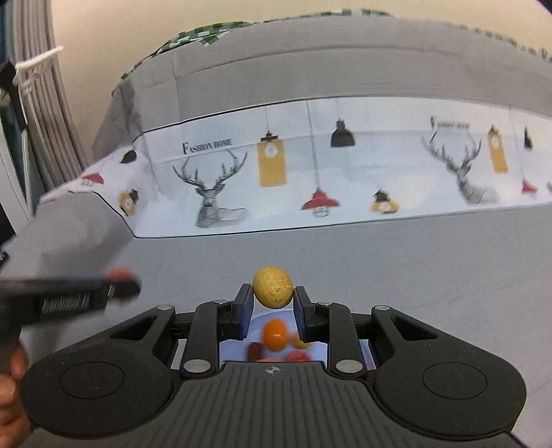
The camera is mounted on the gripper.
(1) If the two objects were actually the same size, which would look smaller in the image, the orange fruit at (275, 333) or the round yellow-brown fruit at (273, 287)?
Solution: The orange fruit.
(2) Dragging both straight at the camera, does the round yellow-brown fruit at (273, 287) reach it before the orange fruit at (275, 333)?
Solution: Yes.
